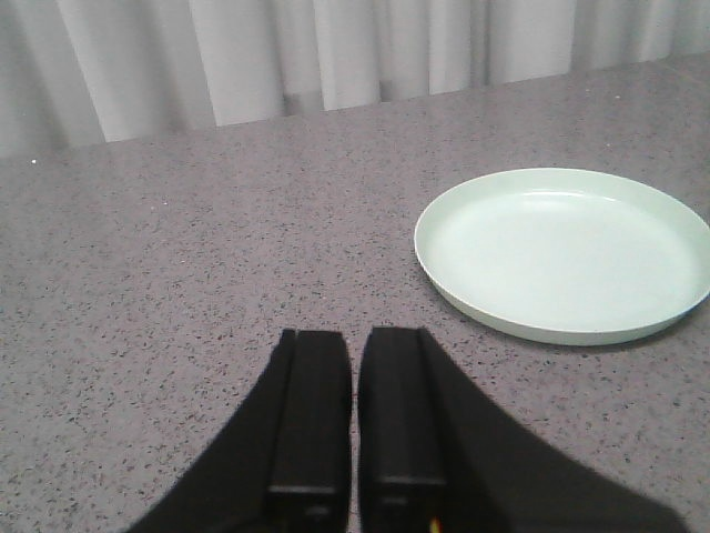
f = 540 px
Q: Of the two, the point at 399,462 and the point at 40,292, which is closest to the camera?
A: point at 399,462
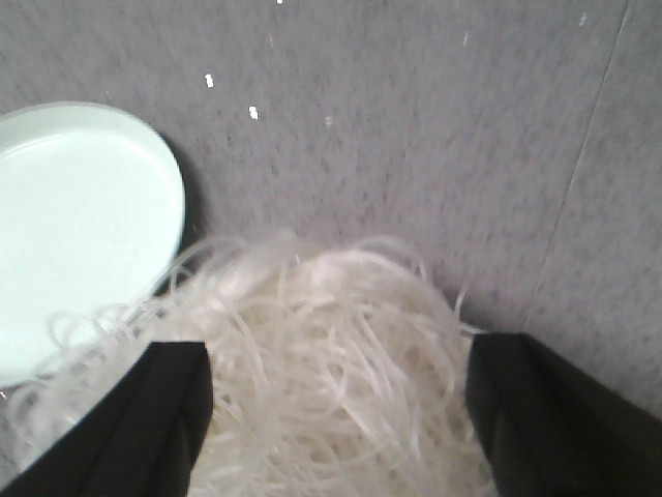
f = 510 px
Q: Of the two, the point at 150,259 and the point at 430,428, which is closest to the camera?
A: point at 430,428
